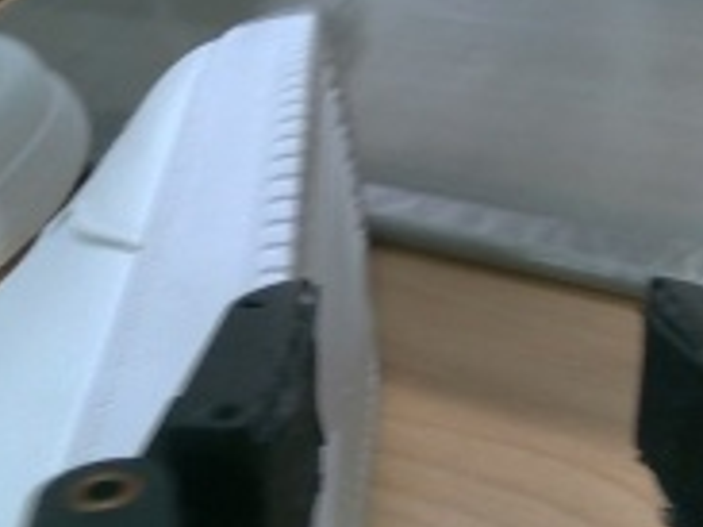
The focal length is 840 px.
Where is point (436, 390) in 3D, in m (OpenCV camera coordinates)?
(0.026, 0.038, 0.249)

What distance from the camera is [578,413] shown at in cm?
23.4

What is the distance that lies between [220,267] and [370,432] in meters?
0.095

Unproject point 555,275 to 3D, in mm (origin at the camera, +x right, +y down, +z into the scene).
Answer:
(68, 4, 273)

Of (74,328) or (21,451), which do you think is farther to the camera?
(74,328)

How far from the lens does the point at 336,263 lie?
7.53 inches

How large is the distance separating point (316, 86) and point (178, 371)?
0.088 m

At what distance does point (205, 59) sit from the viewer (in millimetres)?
208

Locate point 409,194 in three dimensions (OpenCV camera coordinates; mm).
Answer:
(22, -26, 315)

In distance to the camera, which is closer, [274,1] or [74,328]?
[74,328]

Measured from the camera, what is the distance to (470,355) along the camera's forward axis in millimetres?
256

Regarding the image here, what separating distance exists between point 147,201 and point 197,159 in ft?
0.045

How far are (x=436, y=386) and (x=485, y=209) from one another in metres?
0.080

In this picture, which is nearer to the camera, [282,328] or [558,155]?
[282,328]

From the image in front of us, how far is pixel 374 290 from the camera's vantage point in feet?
0.930

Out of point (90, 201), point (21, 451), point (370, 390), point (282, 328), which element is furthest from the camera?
point (370, 390)

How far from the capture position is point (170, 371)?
12.9 cm

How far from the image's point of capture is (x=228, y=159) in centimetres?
17.3

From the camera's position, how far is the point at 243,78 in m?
0.192

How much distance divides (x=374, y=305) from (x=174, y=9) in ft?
0.857

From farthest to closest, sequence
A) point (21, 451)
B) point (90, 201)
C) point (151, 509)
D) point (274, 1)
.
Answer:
1. point (274, 1)
2. point (90, 201)
3. point (21, 451)
4. point (151, 509)

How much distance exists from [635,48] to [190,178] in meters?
0.266

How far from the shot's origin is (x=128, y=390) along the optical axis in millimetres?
130
